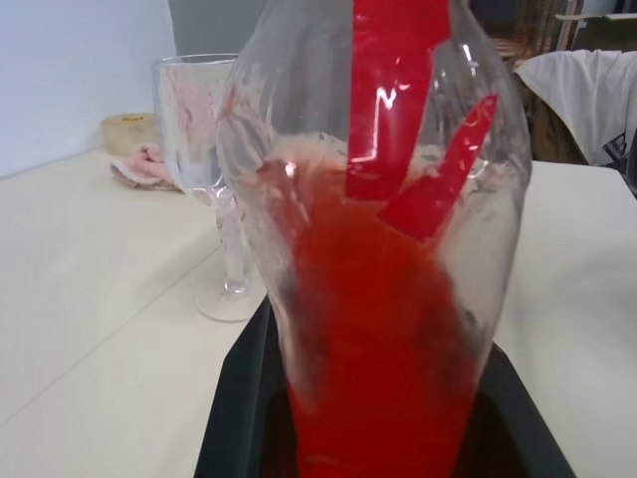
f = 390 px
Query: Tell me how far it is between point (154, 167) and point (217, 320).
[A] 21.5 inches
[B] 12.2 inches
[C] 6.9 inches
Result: B
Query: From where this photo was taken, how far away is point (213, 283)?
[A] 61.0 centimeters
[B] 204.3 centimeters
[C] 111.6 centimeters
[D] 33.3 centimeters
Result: D
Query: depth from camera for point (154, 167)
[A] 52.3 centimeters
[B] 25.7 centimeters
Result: A
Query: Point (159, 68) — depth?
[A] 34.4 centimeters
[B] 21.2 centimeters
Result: B
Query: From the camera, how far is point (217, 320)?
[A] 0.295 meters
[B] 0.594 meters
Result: A
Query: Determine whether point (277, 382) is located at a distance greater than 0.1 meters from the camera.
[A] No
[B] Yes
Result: A
